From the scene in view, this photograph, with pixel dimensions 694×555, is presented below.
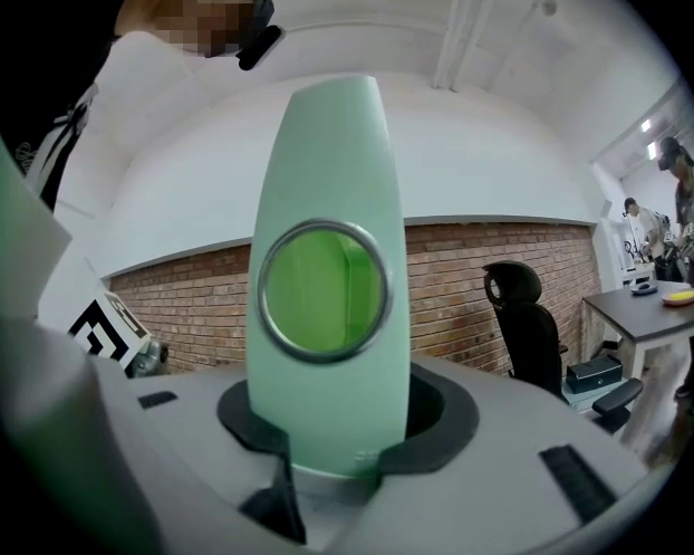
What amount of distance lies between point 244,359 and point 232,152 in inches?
49.10

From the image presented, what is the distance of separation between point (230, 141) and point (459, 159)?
1484 mm

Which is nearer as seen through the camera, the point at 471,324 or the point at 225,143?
the point at 471,324

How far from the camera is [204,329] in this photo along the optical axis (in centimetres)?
79.8

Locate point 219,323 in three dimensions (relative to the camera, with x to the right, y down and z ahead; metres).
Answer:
(-0.714, 0.263, 0.801)

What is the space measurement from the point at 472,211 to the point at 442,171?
266mm

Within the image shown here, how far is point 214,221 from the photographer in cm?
73.5

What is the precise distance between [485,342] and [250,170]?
1.60m

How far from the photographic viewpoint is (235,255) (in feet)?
2.79

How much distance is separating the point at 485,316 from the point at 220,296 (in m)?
1.46

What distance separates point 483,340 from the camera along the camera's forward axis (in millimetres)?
719

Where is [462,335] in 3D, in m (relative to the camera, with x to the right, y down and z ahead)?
(0.584, 0.301, 0.732)

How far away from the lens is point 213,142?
831mm

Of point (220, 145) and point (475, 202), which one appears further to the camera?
point (220, 145)

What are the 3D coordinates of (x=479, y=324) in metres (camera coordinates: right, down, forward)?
(0.692, 0.254, 0.733)

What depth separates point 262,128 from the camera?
2.664 feet

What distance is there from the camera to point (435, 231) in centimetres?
81.2

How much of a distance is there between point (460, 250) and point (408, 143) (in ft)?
2.18

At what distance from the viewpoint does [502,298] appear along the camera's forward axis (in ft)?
1.59

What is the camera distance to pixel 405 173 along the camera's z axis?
28.47 inches
